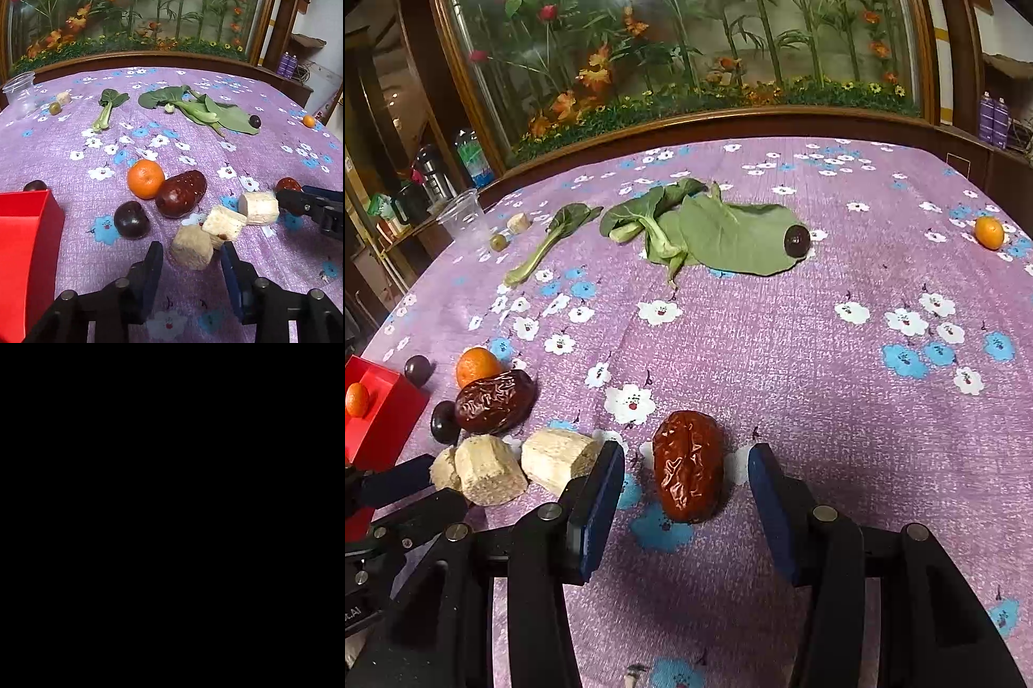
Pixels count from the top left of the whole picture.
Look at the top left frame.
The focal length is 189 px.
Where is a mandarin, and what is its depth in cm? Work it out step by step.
Location: (145, 178)
Endpoints: (135, 195), (154, 161)
Span in pixels = sqrt((154 - 135)^2 + (195 - 161)^2) = 39 px
True span ≈ 3.3 cm
Depth = focal length * true span / span in pixels = 189 * 3.3 / 39 = 16.0 cm
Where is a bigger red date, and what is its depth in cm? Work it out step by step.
Location: (181, 193)
Endpoints: (174, 175), (189, 213)
Span in pixels = sqrt((189 - 174)^2 + (213 - 175)^2) = 41 px
True span ≈ 3.2 cm
Depth = focal length * true span / span in pixels = 189 * 3.2 / 41 = 14.8 cm
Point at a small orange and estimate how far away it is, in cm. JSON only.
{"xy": [309, 121], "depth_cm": 37.2}
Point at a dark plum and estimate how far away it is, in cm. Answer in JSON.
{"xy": [130, 219], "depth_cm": 12.9}
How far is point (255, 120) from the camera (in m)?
0.294
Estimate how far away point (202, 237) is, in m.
0.121
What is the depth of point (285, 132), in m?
0.321
